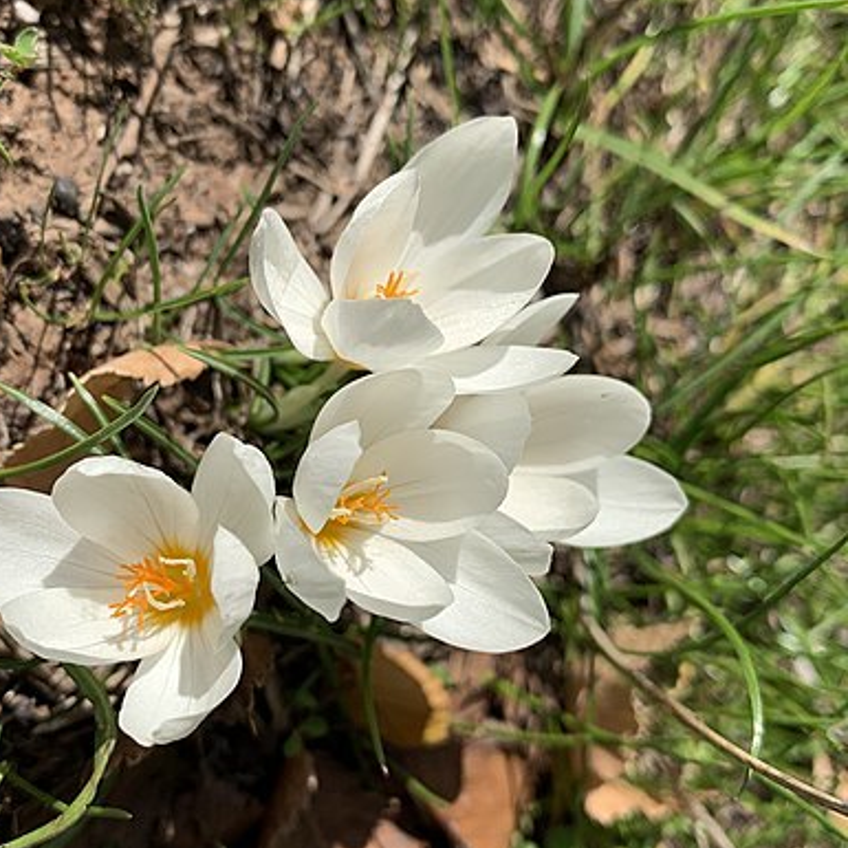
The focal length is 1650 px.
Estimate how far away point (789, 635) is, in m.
0.435
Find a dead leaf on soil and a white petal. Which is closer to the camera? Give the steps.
Dead leaf on soil: at (106, 386), depth ~ 33.3 cm
White petal: at (16, 547), depth ~ 29.9 cm
Comparison: 29.9 < 33.3
Closer: white petal
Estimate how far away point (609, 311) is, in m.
0.456
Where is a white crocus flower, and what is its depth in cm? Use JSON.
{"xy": [126, 575], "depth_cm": 30.9}
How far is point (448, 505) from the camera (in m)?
0.306
